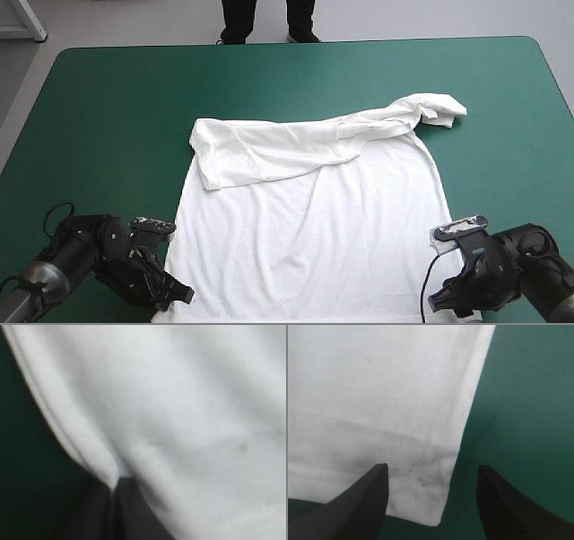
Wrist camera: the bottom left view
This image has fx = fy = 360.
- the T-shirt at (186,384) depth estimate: 108 millimeters
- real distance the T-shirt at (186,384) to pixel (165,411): 10 millimeters
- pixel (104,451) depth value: 110 millimeters
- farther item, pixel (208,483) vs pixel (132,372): pixel (208,483)
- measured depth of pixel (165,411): 108 millimeters
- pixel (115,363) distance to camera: 98 millimeters
